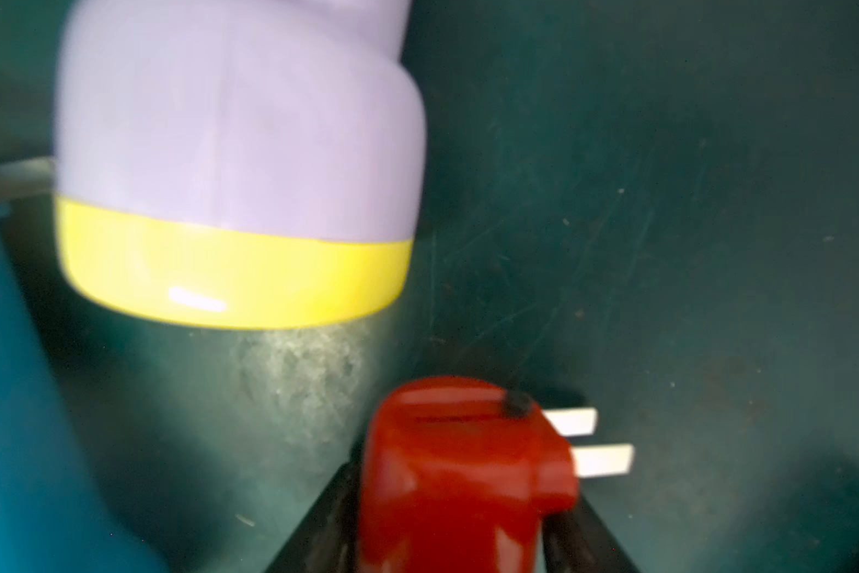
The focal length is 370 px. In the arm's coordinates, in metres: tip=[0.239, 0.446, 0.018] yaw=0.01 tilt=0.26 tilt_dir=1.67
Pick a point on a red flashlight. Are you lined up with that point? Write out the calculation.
Red flashlight: pixel (451, 493)
Spot straight below the gripper: (445, 484)
Error right in the image: about 0.001 m
Error up in the image: about 0.020 m (as if seen from straight overhead; perspective puts the point's pixel below the landing spot)
Image right, in the arm's axes = (cos(yaw), sin(yaw)) = (cos(0.01), sin(0.01)) = (1.000, 0.010)
Image up, in the arm's axes = (-sin(yaw), cos(yaw)) = (-0.010, 1.000)
Move = error right * image right + error up * image up = 0.001 * (1.000, 0.010) + 0.020 * (-0.010, 1.000) = (0.001, 0.020) m
New position = tip + move = (0.239, 0.446) + (0.001, 0.020) = (0.240, 0.466) m
Length of the move = sqrt(0.001^2 + 0.020^2) = 0.02002 m
Lined up (within 0.02 m)? 0.02002 >= 0.02, so no
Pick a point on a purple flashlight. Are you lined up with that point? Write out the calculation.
Purple flashlight: pixel (235, 124)
Spot straight below the gripper: (445, 484)
Error right in the image: about -0.024 m
Error up in the image: about 0.075 m
Image right, in the arm's axes = (cos(yaw), sin(yaw)) = (cos(0.01), sin(0.01)) = (1.000, 0.010)
Image up, in the arm's axes = (-sin(yaw), cos(yaw)) = (-0.010, 1.000)
Move = error right * image right + error up * image up = -0.024 * (1.000, 0.010) + 0.075 * (-0.010, 1.000) = (-0.025, 0.075) m
New position = tip + move = (0.239, 0.446) + (-0.025, 0.075) = (0.214, 0.521) m
Length of the move = sqrt((-0.025)^2 + 0.075^2) = 0.079 m
Lined up (within 0.02 m)? 0.079 >= 0.02, so no
